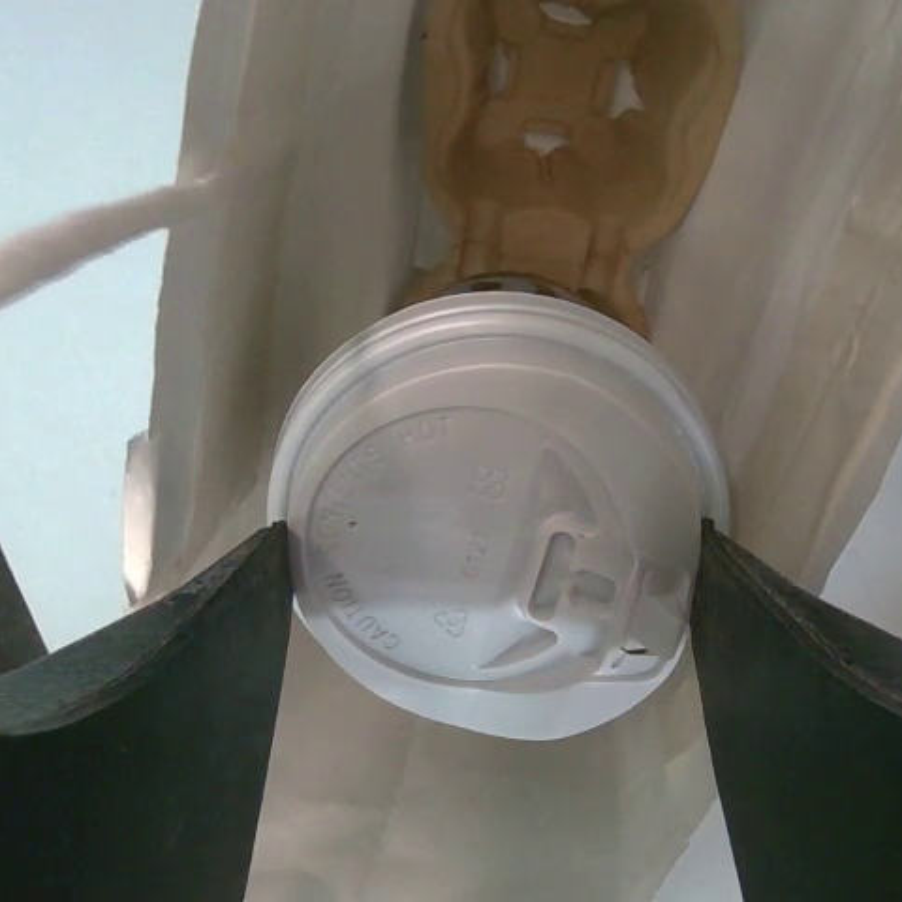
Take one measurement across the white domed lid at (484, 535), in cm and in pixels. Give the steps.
Physical size ≈ 8.2 cm
Edge pixels: (425, 716), (561, 300)
Apparent size = √((561 − 425)² + (716 − 300)²) = 438 px
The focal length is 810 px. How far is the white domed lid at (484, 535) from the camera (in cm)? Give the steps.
Distance = focal length × physical size ÷ apparent size = 810 × 8.2 ÷ 438 = 15.2 cm
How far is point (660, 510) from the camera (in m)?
0.140
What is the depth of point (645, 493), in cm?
13.9
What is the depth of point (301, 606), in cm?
14.9
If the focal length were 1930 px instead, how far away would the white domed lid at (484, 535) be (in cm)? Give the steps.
Distance = focal length × physical size ÷ apparent size = 1930 × 8.2 ÷ 438 = 36.1 cm
